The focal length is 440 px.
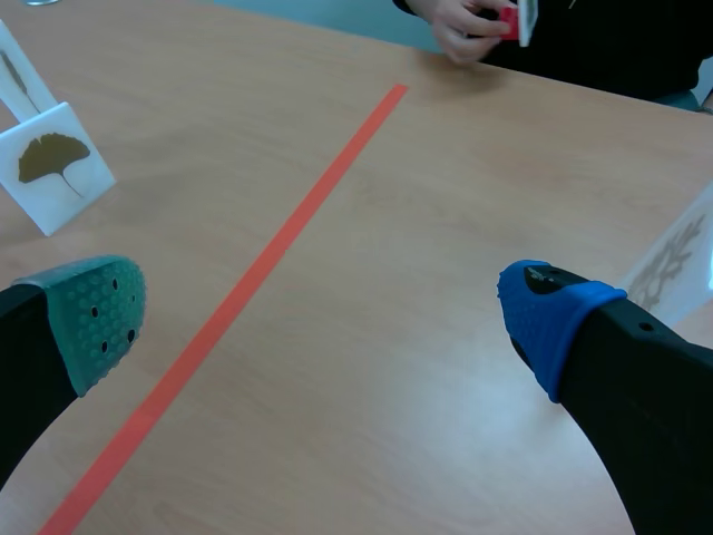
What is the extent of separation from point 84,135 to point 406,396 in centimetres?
39.5

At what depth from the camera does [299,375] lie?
34.5 centimetres

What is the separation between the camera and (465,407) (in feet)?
1.084

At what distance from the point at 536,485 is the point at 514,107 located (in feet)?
1.446

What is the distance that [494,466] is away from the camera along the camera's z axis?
0.306 m

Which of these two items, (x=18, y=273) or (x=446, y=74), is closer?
(x=18, y=273)

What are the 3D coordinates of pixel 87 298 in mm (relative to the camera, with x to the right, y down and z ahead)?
(-59, 7, 93)

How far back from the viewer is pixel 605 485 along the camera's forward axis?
0.976ft

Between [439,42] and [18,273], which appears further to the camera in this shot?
[439,42]

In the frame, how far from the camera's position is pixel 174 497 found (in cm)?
29.4

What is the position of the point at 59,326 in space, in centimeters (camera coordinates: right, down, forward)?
(-6.1, 1.2, 8.6)

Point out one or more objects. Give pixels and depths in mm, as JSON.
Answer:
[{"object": "ginkgo leaf card", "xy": [54, 166], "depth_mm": 408}]

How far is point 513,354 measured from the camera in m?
0.355

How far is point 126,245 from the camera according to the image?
0.423 metres

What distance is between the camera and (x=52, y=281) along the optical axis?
0.281ft

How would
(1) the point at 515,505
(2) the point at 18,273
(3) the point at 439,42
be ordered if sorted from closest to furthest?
(1) the point at 515,505 < (2) the point at 18,273 < (3) the point at 439,42

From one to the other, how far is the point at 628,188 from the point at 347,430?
391 mm

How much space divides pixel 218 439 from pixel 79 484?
0.097 metres
